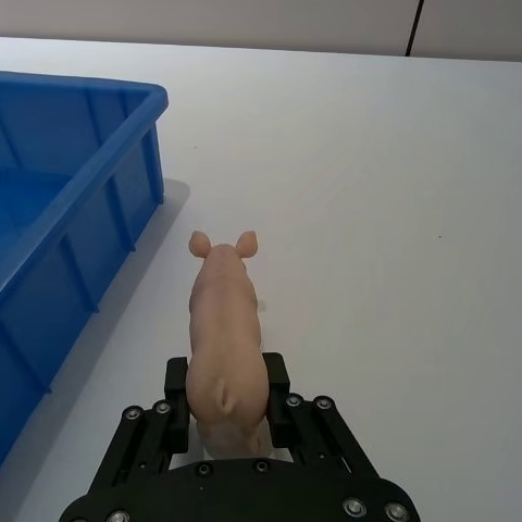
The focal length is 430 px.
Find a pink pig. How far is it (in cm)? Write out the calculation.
Position in the image: (222, 315)
Opposite edges: (190, 345), (261, 342)
Apparent size = sqrt((261 - 190)**2 + (345 - 342)**2) = 71 px
True size ~ 2.6 cm
Distance = focal length * true size / apparent size = 430 * 2.6 / 71 = 15.7 cm
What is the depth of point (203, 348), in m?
0.155
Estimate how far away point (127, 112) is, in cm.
25.8
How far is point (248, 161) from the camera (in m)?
0.319
